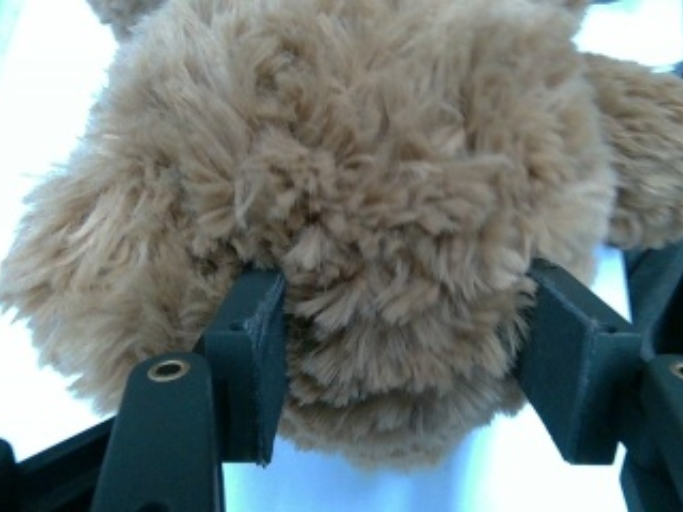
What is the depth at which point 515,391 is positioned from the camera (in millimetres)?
93

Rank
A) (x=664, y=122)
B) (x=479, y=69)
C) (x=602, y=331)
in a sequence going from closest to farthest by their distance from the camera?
(x=602, y=331), (x=479, y=69), (x=664, y=122)

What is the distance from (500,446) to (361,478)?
0.05m

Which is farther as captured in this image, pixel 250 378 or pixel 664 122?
pixel 664 122

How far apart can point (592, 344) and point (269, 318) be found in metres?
0.05

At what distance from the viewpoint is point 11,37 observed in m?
0.26

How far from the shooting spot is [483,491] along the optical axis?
15.9 centimetres

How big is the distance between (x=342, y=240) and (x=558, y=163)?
4.4 cm

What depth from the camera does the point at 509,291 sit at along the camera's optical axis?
0.275ft

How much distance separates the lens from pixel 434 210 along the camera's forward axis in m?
0.08

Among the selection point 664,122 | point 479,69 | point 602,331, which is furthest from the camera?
point 664,122

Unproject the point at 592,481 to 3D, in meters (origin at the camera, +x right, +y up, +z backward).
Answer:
(0.085, -0.077, -0.153)

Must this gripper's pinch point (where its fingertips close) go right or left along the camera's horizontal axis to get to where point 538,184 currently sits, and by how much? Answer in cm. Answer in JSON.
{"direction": "right", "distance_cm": 2.3}

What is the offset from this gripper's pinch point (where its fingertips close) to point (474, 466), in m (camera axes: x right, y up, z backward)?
(0.033, -0.067, -0.048)

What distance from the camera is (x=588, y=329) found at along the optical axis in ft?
0.23

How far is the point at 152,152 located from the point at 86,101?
7.34 inches

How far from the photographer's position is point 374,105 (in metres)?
0.08

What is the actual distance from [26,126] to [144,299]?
210 mm

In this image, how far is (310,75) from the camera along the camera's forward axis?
0.09 m

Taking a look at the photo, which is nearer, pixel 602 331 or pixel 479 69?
pixel 602 331

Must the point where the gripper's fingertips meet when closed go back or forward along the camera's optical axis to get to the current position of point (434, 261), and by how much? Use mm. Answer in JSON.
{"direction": "back", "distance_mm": 31}

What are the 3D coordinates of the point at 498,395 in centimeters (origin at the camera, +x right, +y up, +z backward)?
(3.2, -2.8, -9.2)

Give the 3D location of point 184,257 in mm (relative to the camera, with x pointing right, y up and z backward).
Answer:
(-30, 0, -89)

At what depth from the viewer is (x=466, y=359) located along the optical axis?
0.09 m

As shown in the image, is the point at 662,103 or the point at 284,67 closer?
the point at 284,67

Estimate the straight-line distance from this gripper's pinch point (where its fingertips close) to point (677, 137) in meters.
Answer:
0.09

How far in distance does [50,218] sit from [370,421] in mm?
73
